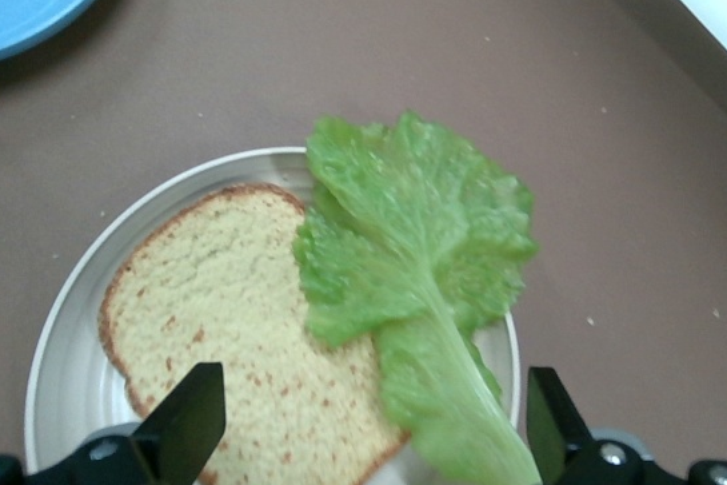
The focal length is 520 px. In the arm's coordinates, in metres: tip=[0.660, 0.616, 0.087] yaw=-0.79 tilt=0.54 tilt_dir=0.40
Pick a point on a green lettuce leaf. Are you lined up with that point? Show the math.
Green lettuce leaf: pixel (412, 247)
Spot straight below the gripper: (354, 383)
Error right in the picture: about 0.022 m
Error up in the picture: about 0.056 m
Picture right, in the arm's axes = (cos(yaw), sin(yaw)) = (cos(-0.79), sin(-0.79)) = (0.704, -0.710)
Picture up, in the arm's axes = (-sin(yaw), cos(yaw)) = (0.710, 0.704)
Move = error right * picture right + error up * picture up = 0.022 * (0.704, -0.710) + 0.056 * (0.710, 0.704) = (0.055, 0.024) m
New position = tip + move = (0.660, 0.616) + (0.055, 0.024) = (0.715, 0.640) m
Length of the move = sqrt(0.055^2 + 0.024^2) = 0.060 m
Lined up (within 0.02 m)? 0.060 >= 0.02, so no
